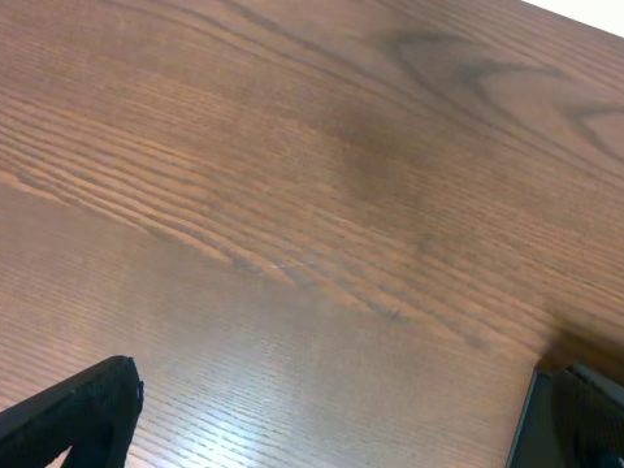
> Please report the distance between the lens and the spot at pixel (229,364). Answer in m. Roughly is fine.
Around 0.37 meters.
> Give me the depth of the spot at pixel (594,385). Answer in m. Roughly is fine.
Around 0.08 meters.
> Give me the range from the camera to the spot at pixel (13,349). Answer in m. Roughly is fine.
Around 0.37 meters.
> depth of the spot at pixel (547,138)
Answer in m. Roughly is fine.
Around 0.40 meters.
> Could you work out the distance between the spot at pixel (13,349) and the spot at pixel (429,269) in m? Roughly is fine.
Around 0.36 meters.
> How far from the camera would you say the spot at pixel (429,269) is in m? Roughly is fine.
Around 0.38 meters.
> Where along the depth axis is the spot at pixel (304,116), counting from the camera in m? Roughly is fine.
Around 0.40 meters.
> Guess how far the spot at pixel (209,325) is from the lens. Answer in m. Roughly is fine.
Around 0.37 meters.
